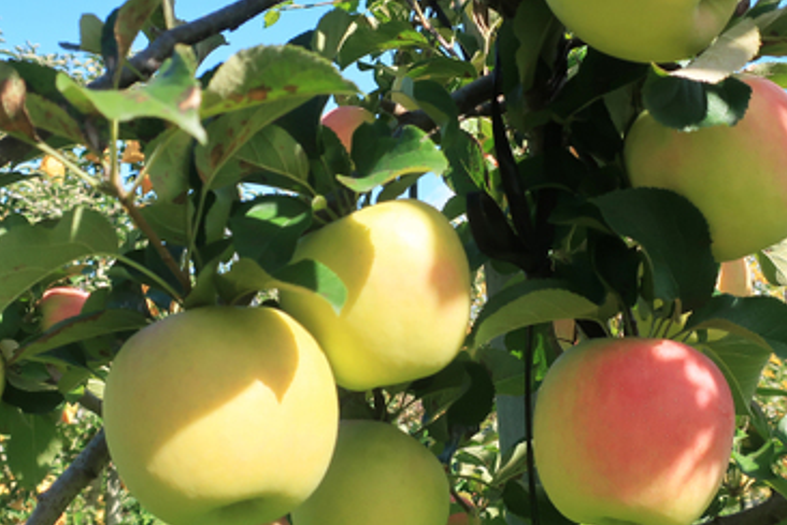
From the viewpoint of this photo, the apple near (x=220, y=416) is 37.7 cm away.
